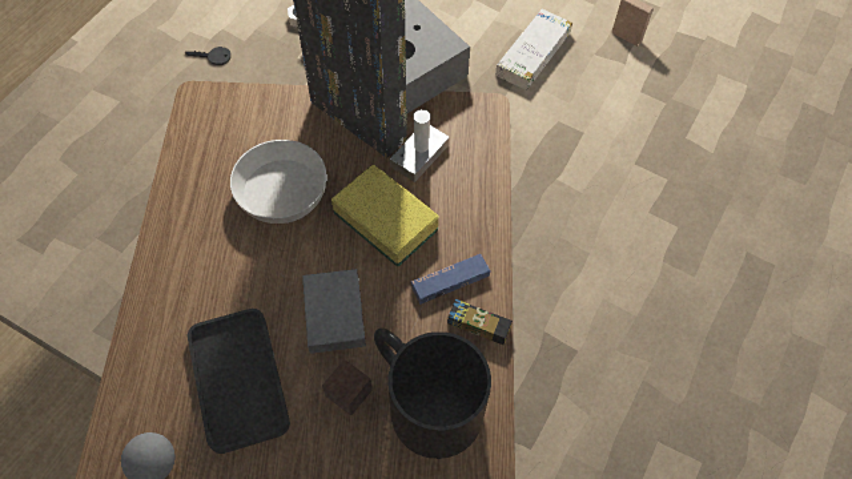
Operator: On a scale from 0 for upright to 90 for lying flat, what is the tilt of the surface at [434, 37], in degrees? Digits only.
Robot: 90
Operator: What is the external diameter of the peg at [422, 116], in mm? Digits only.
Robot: 17
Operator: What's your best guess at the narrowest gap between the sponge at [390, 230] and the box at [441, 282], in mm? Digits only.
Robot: 25
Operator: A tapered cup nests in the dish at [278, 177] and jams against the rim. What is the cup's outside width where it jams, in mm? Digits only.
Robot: 94
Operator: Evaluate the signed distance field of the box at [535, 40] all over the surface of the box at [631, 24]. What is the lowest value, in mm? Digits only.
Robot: 49
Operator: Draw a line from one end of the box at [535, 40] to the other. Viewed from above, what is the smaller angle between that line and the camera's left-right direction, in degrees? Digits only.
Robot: 57
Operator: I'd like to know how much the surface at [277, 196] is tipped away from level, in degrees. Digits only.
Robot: 0
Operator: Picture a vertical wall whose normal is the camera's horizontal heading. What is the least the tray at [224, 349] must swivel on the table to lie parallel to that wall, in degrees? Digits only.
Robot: 72
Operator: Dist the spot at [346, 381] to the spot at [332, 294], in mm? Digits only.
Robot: 92
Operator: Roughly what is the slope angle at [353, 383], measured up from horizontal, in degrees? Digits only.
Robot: 1
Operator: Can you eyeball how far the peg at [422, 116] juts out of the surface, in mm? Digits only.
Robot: 49
